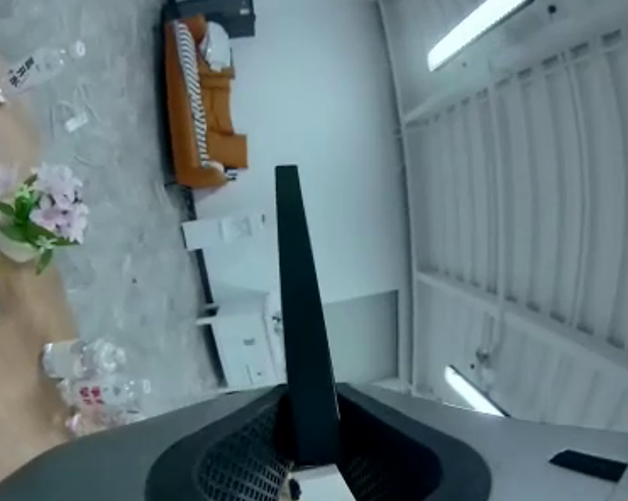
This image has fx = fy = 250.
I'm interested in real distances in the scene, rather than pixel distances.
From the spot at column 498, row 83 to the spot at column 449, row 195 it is 124.3 centimeters.
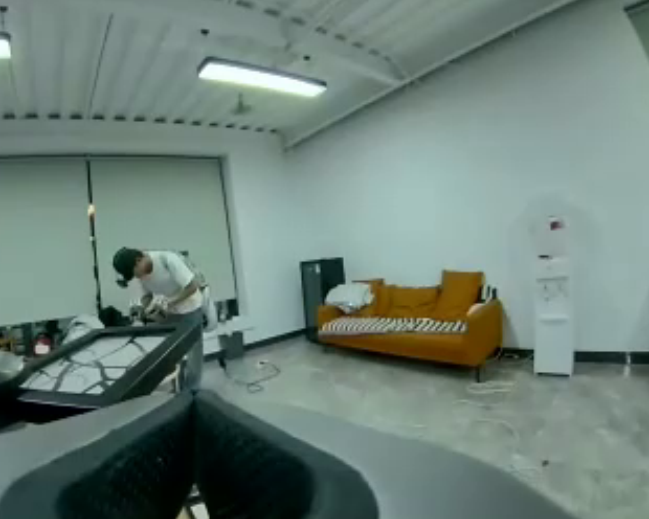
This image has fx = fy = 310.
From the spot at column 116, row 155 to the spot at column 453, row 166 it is 359.3 centimeters.
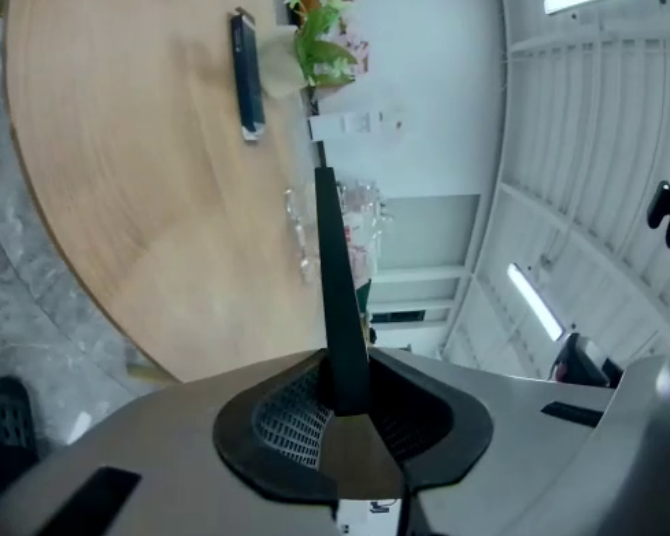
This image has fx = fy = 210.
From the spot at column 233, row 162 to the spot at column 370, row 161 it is 286.0 centimeters.
